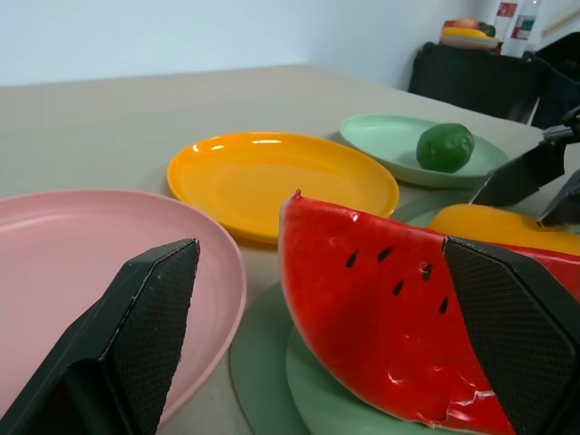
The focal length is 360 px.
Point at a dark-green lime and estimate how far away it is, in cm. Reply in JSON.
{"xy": [446, 147], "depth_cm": 35.6}
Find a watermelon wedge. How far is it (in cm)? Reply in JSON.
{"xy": [372, 299], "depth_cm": 13.9}
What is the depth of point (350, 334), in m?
0.14
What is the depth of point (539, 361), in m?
0.06
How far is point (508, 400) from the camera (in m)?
0.07
